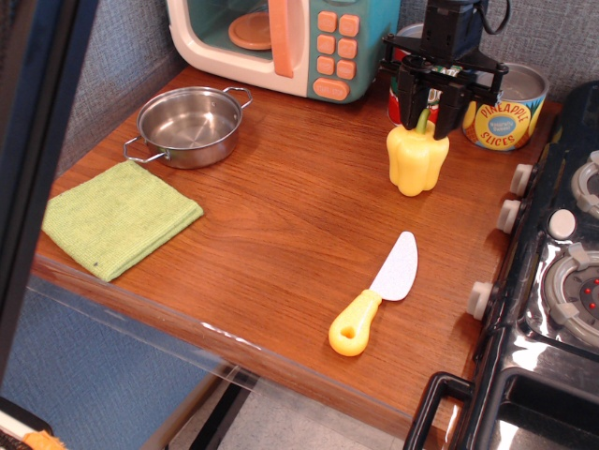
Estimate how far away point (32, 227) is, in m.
0.168
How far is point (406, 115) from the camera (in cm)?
46.3
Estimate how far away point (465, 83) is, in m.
0.421
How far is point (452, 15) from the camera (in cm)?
40.0
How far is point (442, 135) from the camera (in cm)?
45.0
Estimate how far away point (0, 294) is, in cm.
16.8
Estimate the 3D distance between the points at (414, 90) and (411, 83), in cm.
0.9
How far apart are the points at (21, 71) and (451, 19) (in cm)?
33.0
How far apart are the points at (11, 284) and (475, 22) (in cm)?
37.1
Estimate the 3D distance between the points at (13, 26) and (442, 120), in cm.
35.2
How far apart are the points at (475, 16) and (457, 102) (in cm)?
6.3
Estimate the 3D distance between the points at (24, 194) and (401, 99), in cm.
34.9
